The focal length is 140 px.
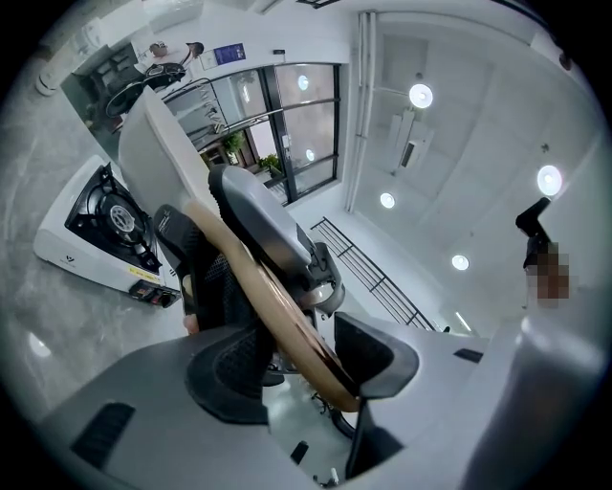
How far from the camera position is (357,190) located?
4.630m

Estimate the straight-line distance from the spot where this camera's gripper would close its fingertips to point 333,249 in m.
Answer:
4.437

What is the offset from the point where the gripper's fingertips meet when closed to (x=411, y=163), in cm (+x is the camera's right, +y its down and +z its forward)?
(229.3, -180.1, 230.5)

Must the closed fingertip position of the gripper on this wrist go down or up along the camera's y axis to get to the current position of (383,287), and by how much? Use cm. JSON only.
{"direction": "down", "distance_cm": 115.1}

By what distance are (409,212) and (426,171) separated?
1.272 m

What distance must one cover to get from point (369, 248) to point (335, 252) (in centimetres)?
112.3

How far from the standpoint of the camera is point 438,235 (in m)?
3.116

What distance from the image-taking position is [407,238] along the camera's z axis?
3.960 meters

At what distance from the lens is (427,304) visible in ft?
10.664

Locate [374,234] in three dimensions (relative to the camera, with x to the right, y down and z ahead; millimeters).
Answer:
(2382, -335, 4582)

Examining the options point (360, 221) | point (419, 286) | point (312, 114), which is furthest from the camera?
point (360, 221)

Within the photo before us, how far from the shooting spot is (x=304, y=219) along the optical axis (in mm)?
4565

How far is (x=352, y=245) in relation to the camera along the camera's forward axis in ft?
14.488

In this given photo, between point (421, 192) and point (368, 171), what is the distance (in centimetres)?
163.9

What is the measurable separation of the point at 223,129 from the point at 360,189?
13.878 ft

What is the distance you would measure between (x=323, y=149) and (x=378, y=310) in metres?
4.552

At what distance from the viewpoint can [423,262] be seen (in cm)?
379.1

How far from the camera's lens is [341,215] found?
510.3cm

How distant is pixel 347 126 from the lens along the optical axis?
2823 mm

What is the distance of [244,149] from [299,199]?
6.449 feet

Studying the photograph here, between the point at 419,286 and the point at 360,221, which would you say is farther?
the point at 360,221

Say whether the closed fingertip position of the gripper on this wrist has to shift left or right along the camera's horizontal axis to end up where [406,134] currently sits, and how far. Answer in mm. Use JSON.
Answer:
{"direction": "right", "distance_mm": 2225}

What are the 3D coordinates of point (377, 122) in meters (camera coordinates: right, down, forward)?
(1.835, -3.079, 2.727)

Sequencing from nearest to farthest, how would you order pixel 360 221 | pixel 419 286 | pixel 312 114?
pixel 312 114
pixel 419 286
pixel 360 221

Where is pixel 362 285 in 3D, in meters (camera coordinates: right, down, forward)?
(1.653, 1.147, 3.796)

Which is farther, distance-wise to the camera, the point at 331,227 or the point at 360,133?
the point at 331,227
